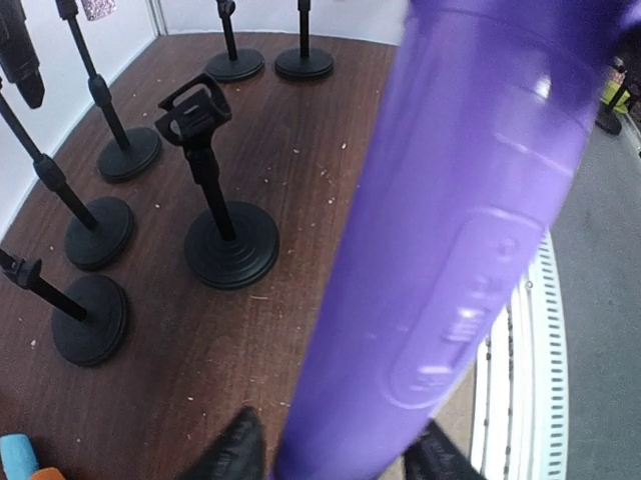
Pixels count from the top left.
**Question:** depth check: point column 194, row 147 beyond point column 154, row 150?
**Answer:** no

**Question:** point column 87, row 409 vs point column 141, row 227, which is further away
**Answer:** point column 141, row 227

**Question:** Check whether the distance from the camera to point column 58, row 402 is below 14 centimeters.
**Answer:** no

